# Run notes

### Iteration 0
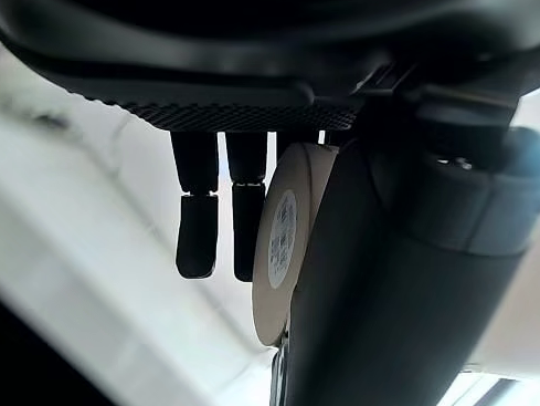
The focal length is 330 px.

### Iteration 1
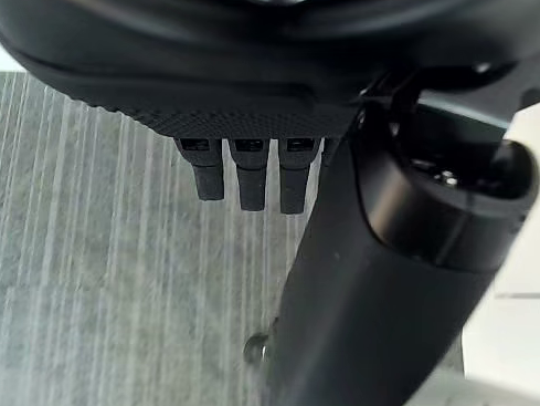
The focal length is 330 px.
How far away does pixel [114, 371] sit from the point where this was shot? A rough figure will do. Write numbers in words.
fifty-three centimetres

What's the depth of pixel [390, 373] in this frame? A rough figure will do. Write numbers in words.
seven centimetres

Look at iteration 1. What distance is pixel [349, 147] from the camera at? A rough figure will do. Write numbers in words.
six centimetres

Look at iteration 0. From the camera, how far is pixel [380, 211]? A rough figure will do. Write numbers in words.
five centimetres

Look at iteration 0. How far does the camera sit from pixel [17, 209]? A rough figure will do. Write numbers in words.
seventeen centimetres

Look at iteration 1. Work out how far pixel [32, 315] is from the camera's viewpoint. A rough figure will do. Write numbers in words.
fifty-five centimetres

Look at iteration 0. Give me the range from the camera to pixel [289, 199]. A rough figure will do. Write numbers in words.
twelve centimetres

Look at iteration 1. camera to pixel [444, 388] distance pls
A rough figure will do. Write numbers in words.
twenty centimetres

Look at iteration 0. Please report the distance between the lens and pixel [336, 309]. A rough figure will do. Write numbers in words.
six centimetres

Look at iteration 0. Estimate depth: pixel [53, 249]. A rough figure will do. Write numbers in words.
eighteen centimetres

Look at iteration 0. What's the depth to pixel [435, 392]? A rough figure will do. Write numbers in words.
six centimetres

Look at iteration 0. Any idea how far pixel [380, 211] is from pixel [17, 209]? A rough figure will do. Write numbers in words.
nineteen centimetres

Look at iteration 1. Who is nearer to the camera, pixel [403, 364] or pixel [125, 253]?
pixel [403, 364]

